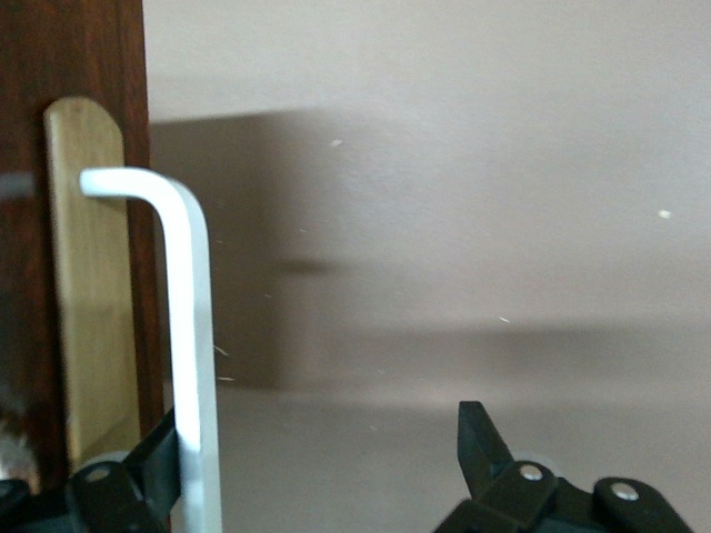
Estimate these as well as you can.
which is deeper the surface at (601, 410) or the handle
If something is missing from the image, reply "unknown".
the surface at (601, 410)
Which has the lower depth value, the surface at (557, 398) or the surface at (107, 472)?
the surface at (107, 472)
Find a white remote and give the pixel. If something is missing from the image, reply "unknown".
unknown
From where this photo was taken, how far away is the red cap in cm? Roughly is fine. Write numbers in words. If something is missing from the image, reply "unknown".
unknown
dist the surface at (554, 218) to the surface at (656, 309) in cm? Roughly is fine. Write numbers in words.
seven centimetres
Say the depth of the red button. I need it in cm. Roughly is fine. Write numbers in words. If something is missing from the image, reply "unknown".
unknown
